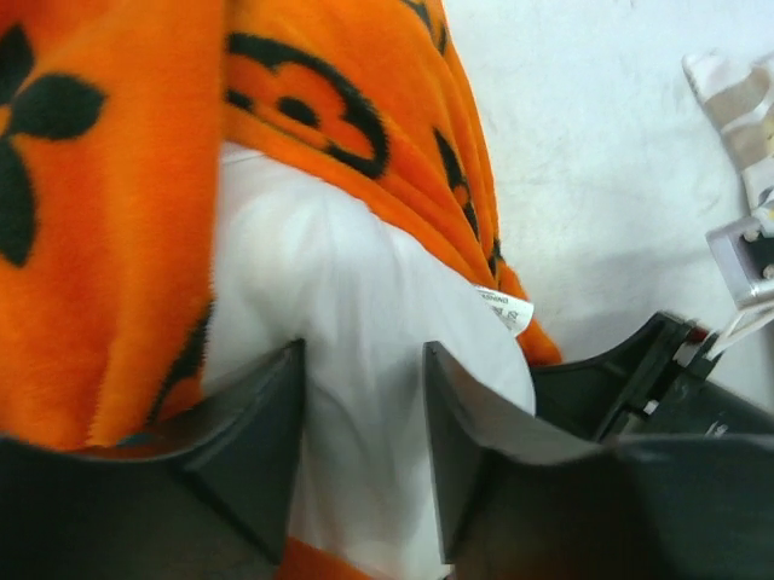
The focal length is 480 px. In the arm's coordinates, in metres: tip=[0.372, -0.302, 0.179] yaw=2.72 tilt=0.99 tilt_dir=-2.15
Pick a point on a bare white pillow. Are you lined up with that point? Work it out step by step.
Bare white pillow: at (352, 303)
Going straight down, the gripper lands at: (368, 350)
Offset right in the image: about -0.008 m
Offset up in the image: about 0.013 m
Image right, in the arm's axes = (cos(yaw), sin(yaw)) = (cos(2.72), sin(2.72)) = (-0.912, 0.409)
Image up, in the arm's axes = (-sin(yaw), cos(yaw)) = (-0.409, -0.912)
Move = offset right * image right + offset up * image up = -0.008 * (-0.912, 0.409) + 0.013 * (-0.409, -0.912) = (0.002, -0.015) m
Goal = tip + move = (0.372, -0.302) + (0.002, -0.015) = (0.374, -0.317) m
Length of the move = sqrt(0.002^2 + (-0.015)^2) = 0.015 m
Lined up (within 0.02 m)? 0.015 < 0.02, so yes
